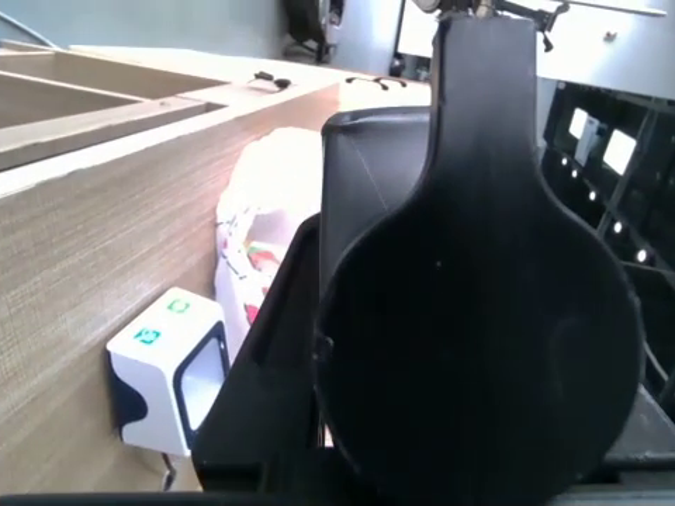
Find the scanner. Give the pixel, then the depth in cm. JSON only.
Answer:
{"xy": [166, 378], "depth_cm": 35.9}

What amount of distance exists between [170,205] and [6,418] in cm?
19.6

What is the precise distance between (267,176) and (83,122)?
18.1 centimetres

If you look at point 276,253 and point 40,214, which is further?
point 276,253

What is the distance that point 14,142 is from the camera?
374 millimetres

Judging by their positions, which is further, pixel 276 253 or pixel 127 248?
pixel 276 253

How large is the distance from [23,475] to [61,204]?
0.184m

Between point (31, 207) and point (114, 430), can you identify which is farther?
point (114, 430)

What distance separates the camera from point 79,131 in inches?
16.79

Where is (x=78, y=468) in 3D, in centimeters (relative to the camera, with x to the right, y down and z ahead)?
(-20.4, 17.0, 37.4)

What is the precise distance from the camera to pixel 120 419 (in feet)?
1.284

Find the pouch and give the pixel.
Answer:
(258, 225)

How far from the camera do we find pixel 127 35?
4.408 ft

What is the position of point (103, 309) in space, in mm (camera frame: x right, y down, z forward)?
(-175, 43, 356)

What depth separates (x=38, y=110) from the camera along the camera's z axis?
2.235 ft

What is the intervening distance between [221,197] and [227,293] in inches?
4.01

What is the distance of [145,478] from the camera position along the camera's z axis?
0.492 meters

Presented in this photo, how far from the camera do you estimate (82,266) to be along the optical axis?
0.323 m

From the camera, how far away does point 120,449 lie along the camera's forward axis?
425 mm
